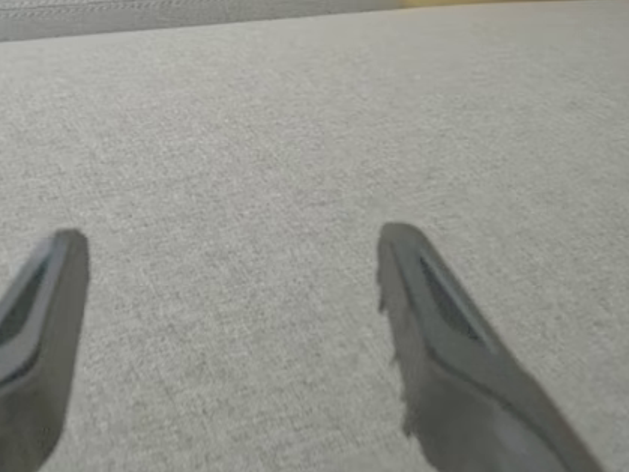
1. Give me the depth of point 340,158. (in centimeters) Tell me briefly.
Roughly 29.2 cm from the viewpoint.
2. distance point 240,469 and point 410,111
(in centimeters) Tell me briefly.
Approximately 20.1 cm.
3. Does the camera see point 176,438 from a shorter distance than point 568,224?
yes
